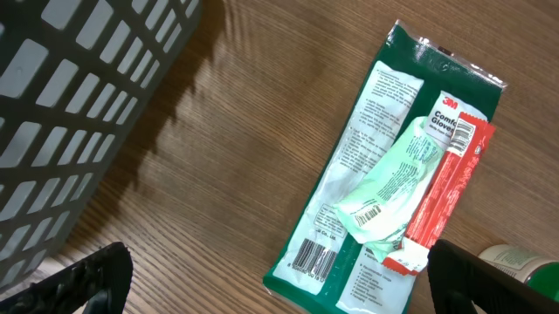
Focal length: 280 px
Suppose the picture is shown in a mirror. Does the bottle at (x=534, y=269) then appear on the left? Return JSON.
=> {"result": "yes"}
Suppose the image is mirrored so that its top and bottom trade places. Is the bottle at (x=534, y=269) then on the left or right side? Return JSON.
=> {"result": "right"}
